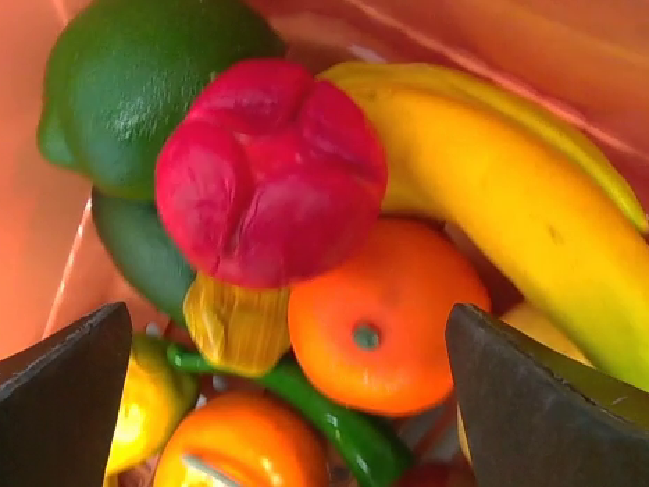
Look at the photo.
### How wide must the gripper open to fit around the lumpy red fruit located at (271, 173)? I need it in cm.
6 cm

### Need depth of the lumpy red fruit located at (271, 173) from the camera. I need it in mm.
139 mm

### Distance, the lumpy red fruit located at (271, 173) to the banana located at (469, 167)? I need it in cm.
6 cm

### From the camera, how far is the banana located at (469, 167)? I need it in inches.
6 in

